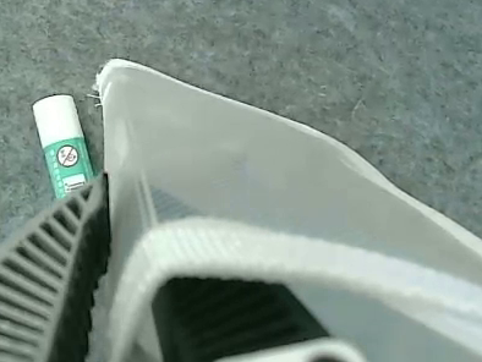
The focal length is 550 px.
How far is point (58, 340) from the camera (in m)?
0.09
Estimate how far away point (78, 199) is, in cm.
13.2
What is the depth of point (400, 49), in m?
0.38
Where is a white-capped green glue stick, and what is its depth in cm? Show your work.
Location: (55, 114)
Edge pixels: (43, 150), (84, 139)
Span in the image = sqrt((84 - 43)^2 + (150 - 139)^2) = 42 px
True span ≈ 2.1 cm
Distance = focal length * true span / span in the image = 550 * 2.1 / 42 = 27.5 cm
